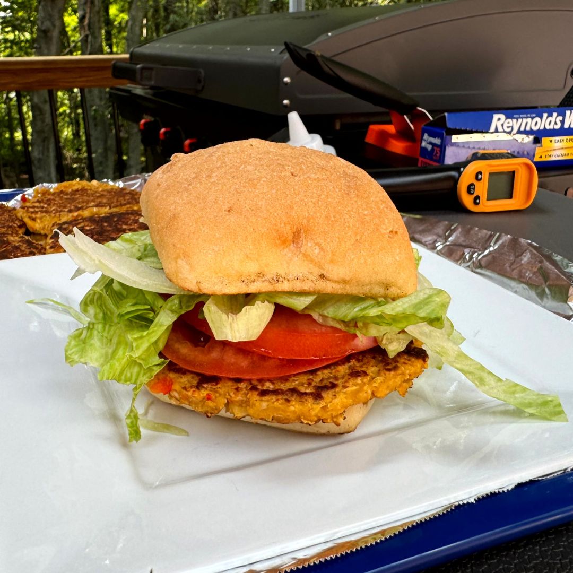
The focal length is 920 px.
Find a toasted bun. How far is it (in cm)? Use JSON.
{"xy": [276, 224], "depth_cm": 33.1}
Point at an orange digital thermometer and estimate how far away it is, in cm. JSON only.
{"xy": [463, 184], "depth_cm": 59.5}
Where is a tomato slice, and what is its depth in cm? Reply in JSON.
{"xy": [294, 336], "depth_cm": 33.7}
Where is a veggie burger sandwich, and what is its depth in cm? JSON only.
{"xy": [268, 294], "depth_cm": 33.2}
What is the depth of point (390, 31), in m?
0.628
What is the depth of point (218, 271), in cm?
32.3
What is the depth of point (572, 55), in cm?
68.6
